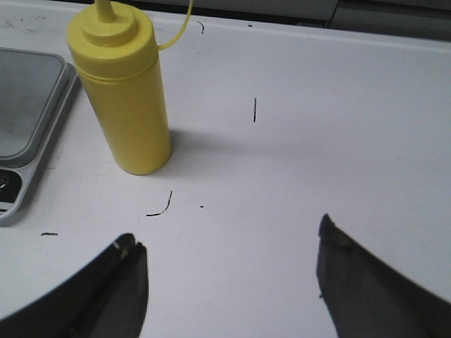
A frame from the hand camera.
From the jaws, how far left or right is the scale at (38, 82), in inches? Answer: left by 8.2
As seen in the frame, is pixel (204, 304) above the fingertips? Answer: no
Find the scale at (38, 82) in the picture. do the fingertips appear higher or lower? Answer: lower
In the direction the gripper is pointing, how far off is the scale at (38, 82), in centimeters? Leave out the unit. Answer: 28.9
